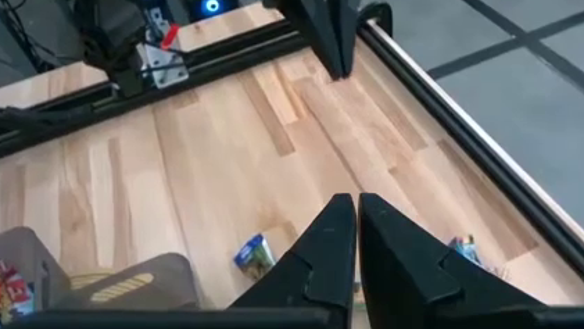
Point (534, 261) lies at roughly 17.5 in from the camera.
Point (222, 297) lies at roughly 18.9 in from the camera.
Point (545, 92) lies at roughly 68.0 in from the camera.
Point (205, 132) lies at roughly 25.4 in from the camera.
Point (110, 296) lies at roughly 17.1 in from the camera.
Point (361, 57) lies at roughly 27.5 in from the camera.
